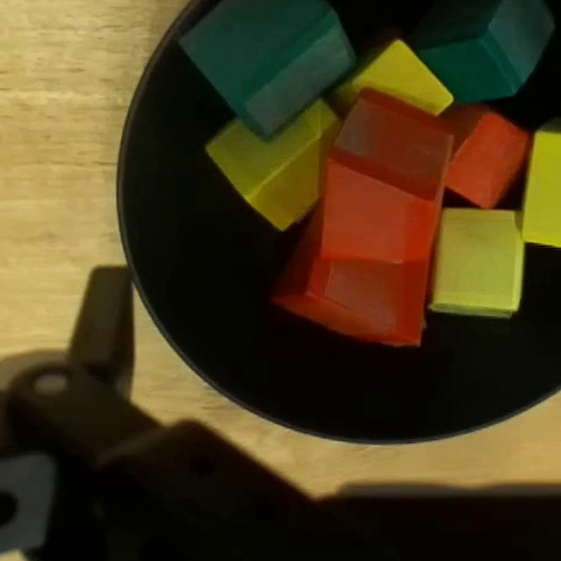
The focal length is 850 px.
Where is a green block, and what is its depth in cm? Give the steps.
Location: (268, 49)
Opposite edges: (218, 91), (325, 2)
Apparent size = √((325 − 218)² + (91 − 2)²) = 139 px
Physical size ≈ 4.0 cm
Distance = focal length × physical size ÷ apparent size = 850 × 4.0 ÷ 139 = 24.5 cm
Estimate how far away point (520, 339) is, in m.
0.295
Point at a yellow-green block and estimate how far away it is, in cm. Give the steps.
Location: (480, 243)
Opposite edges: (474, 314), (483, 209)
Apparent size = √((483 − 474)² + (314 − 209)²) = 105 px
Physical size ≈ 3.6 cm
Distance = focal length × physical size ÷ apparent size = 850 × 3.6 ÷ 105 = 29.1 cm
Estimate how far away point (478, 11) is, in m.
0.263
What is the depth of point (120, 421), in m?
0.105
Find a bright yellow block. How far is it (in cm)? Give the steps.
Location: (274, 168)
Opposite edges: (241, 193), (331, 109)
Apparent size = √((331 − 241)² + (193 − 109)²) = 123 px
Physical size ≈ 4.0 cm
Distance = focal length × physical size ÷ apparent size = 850 × 4.0 ÷ 123 = 27.6 cm
